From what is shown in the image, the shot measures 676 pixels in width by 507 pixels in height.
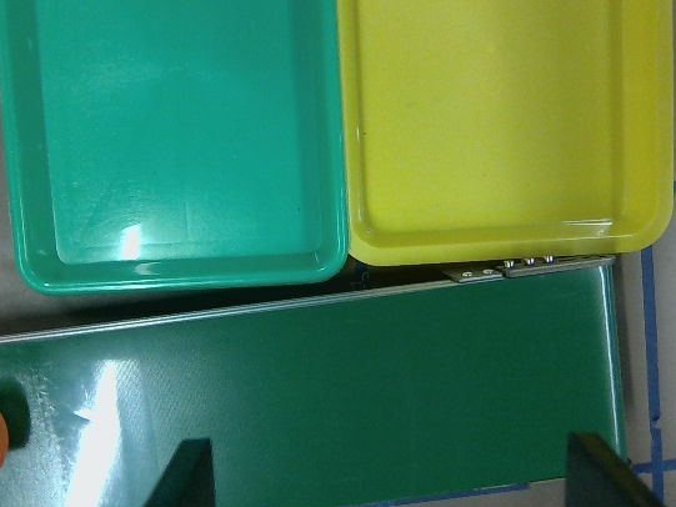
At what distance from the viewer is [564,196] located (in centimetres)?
47.1

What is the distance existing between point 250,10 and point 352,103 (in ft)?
0.36

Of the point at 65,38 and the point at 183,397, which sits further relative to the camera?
the point at 65,38

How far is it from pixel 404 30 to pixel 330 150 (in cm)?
11.5

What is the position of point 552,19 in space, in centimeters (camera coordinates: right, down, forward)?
(17.3, -18.8, 45.5)

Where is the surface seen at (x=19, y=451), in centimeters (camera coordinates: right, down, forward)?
(-22.7, 14.1, 41.9)

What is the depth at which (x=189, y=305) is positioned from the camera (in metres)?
0.47

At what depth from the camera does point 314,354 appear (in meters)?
0.41

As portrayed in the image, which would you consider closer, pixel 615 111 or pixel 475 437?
pixel 475 437

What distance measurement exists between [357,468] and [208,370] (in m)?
0.13

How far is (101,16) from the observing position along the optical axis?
1.456 feet

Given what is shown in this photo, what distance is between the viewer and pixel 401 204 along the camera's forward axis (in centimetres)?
46.7

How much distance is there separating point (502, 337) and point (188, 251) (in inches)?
9.88

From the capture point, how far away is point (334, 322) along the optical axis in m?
0.41

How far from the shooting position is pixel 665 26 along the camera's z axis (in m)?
0.43

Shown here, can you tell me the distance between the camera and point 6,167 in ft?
1.43

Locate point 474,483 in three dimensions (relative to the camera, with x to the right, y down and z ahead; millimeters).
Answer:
(100, 169, 426)

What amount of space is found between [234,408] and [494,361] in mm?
190

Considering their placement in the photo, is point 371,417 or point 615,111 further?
point 615,111

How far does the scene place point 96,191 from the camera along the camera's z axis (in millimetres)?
457

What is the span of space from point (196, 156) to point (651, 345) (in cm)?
40.9
